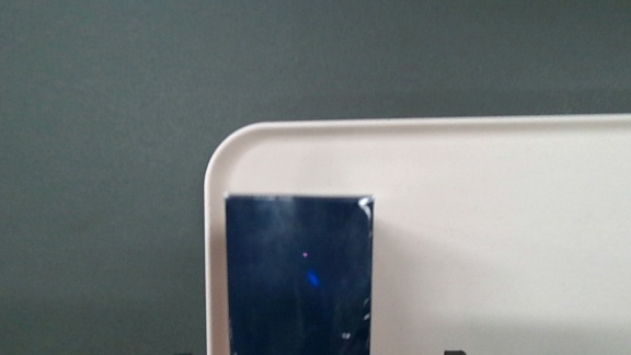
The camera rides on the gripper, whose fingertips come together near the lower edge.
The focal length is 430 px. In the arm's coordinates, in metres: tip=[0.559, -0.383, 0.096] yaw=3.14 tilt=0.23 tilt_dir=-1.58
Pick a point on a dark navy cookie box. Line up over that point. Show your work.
Dark navy cookie box: at (299, 319)
Going straight down, the gripper lands at: (317, 345)
Offset right in the image ≈ -0.007 m
Offset up in the image ≈ 0.011 m
Image right, in the arm's axes = (cos(yaw), sin(yaw)) = (cos(3.14), sin(3.14)) = (-1.000, 0.002)
Image up, in the arm's axes = (-sin(yaw), cos(yaw)) = (-0.002, -1.000)
Move = offset right * image right + offset up * image up = -0.007 * (-1.000, 0.002) + 0.011 * (-0.002, -1.000) = (0.007, -0.011) m
Goal = tip + move = (0.559, -0.383) + (0.007, -0.011) = (0.566, -0.394) m
Distance to move = sqrt(0.007^2 + (-0.011)^2) = 0.013 m
Lined up already (within 0.02 m)? 0.013 < 0.02, so yes
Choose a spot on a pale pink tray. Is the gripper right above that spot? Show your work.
Pale pink tray: at (519, 254)
Going straight down, the gripper lands at: (317, 345)
Offset right in the image ≈ 0.113 m
Offset up in the image ≈ 0.033 m
Image right, in the arm's axes = (cos(yaw), sin(yaw)) = (cos(3.14), sin(3.14)) = (-1.000, 0.002)
Image up, in the arm's axes = (-sin(yaw), cos(yaw)) = (-0.002, -1.000)
Move = offset right * image right + offset up * image up = 0.113 * (-1.000, 0.002) + 0.033 * (-0.002, -1.000) = (-0.113, -0.033) m
Goal = tip + move = (0.559, -0.383) + (-0.113, -0.033) = (0.446, -0.416) m
Distance to move = sqrt((-0.113)^2 + (-0.033)^2) = 0.118 m
Lined up (within 0.02 m)? 0.118 >= 0.02, so no
